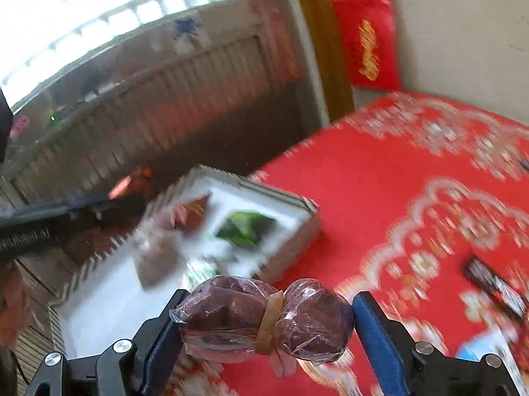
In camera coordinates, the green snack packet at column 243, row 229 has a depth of 26.4 centimeters.
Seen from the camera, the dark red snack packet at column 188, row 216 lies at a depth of 31.6 centimeters.
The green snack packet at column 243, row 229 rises 3.3 centimeters from the work surface.
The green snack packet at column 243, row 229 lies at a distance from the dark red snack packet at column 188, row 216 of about 9.3 centimeters.
